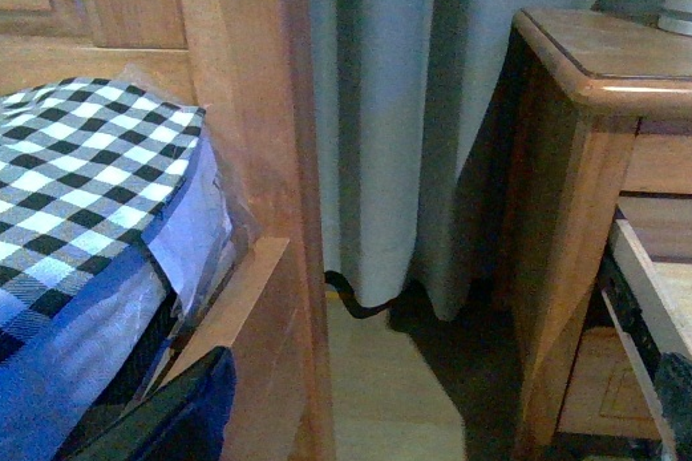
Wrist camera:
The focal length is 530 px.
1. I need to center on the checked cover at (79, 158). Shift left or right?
The answer is left.
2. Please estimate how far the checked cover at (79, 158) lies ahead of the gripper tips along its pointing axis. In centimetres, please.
17.3 cm in the pointing direction.
